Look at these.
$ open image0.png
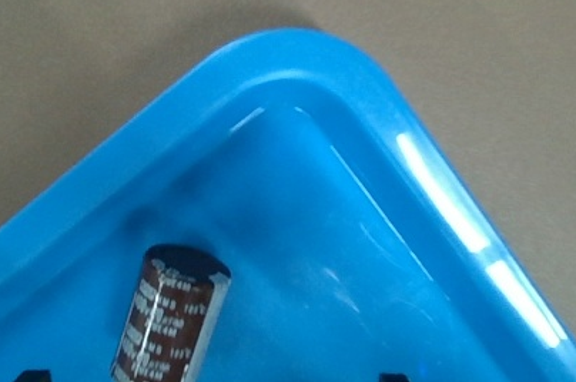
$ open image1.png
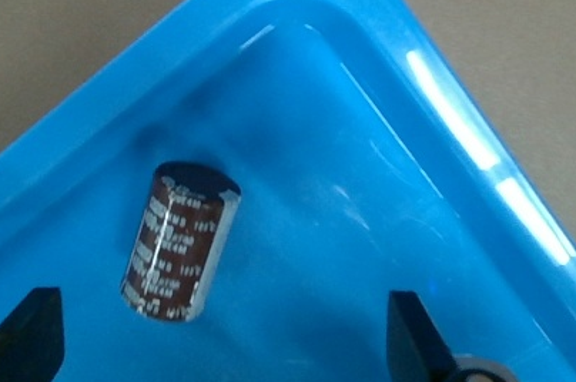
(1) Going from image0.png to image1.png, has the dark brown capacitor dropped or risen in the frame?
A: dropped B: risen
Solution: B
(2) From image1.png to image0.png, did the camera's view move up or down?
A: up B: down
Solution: A
